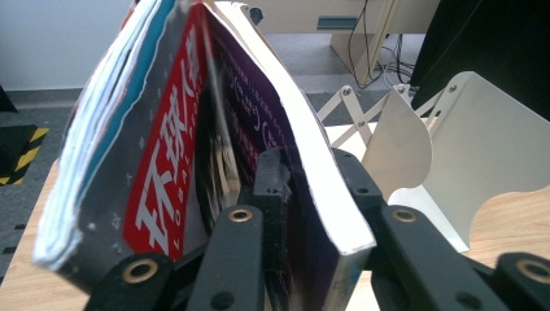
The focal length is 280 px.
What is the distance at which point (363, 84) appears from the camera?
1.781 meters

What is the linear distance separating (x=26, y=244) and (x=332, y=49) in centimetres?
210.5

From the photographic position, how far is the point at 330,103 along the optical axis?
0.316 m

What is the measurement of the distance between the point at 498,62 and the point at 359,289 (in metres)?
1.571

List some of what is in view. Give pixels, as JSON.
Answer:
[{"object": "red-spined book", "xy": [161, 170]}, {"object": "purple-covered book", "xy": [305, 175]}]

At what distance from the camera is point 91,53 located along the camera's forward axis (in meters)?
1.308

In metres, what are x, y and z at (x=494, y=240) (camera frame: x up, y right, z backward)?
(-0.111, 0.285, -0.364)

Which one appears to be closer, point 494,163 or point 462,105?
point 494,163

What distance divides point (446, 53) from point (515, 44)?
0.929ft

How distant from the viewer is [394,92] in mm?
313

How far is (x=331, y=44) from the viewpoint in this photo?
6.889 feet

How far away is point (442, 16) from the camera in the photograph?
4.160ft

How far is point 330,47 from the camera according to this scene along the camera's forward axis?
211.7 cm

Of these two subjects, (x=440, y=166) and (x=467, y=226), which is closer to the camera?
(x=467, y=226)

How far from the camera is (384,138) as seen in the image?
1.127ft

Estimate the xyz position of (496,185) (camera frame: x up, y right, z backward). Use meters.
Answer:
(-0.034, 0.244, -0.309)

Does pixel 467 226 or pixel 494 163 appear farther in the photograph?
pixel 467 226

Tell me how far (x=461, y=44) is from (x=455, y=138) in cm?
122.0
